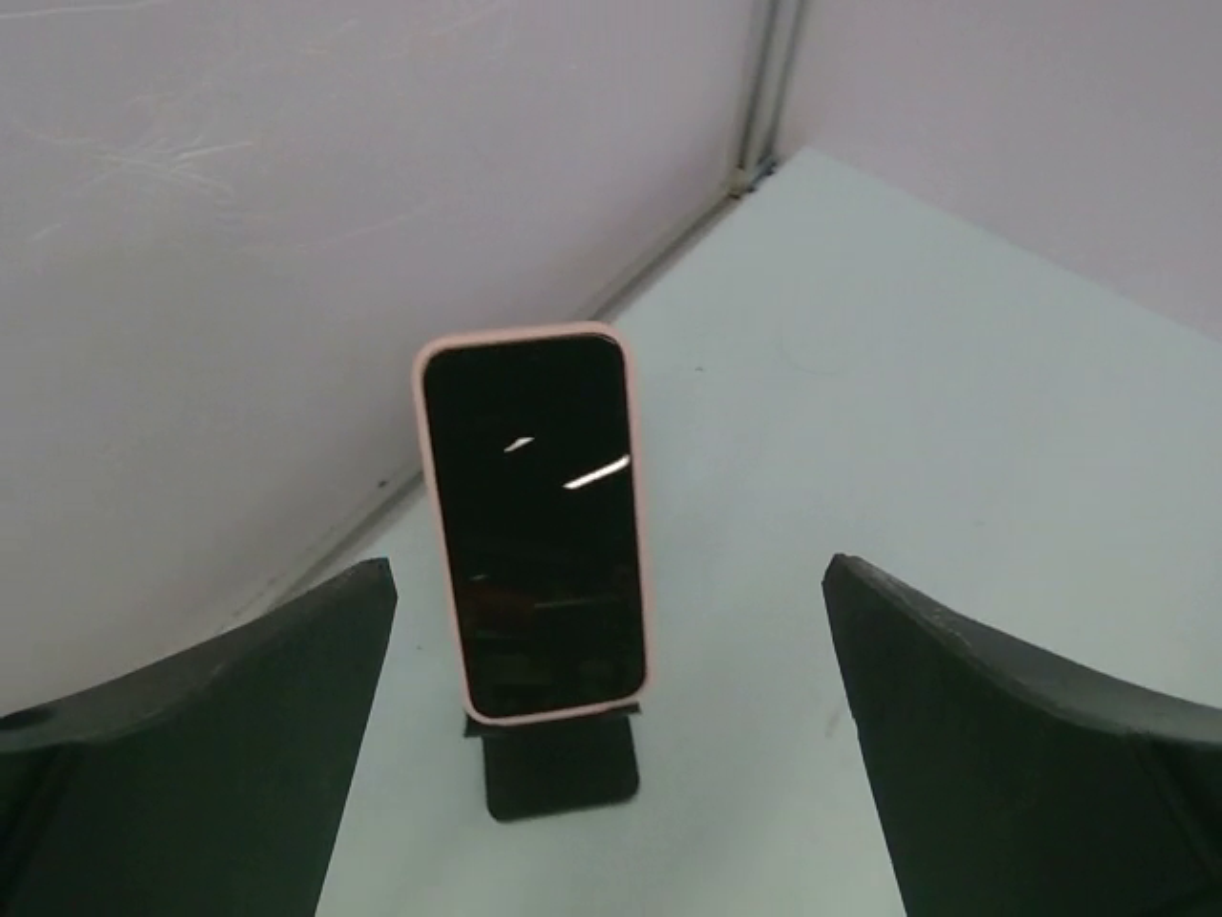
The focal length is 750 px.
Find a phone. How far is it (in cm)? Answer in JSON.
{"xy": [524, 411], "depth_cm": 25.4}
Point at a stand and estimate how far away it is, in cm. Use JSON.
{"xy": [566, 765], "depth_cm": 34.3}
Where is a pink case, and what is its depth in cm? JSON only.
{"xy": [455, 342], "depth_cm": 24.4}
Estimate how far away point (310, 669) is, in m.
0.109
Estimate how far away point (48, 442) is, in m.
0.275
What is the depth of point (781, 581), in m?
0.404
